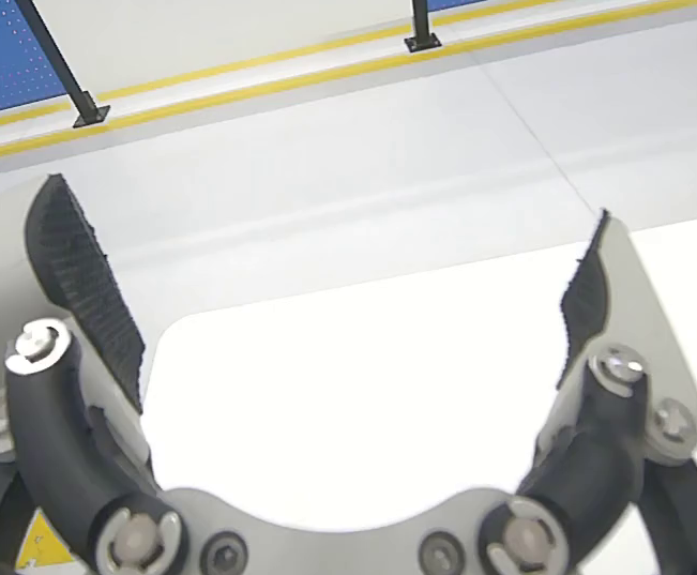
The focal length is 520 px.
whats closer to the camera pixel (277, 218) or pixel (485, 257)
(A) pixel (277, 218)
(B) pixel (485, 257)
B
Which is closer: pixel (696, 202), pixel (456, 171)?
(A) pixel (696, 202)
(B) pixel (456, 171)
A
depth of pixel (660, 173)
(A) 131 cm
(B) 232 cm
A
Checking: how far is pixel (377, 202) from my camera right now?
(A) 235 cm
(B) 146 cm
(C) 377 cm
(D) 91 cm
B
Please tell me the depth of pixel (296, 266) as seen from the camera.
(A) 64 cm
(B) 643 cm
(C) 138 cm
(D) 298 cm
C
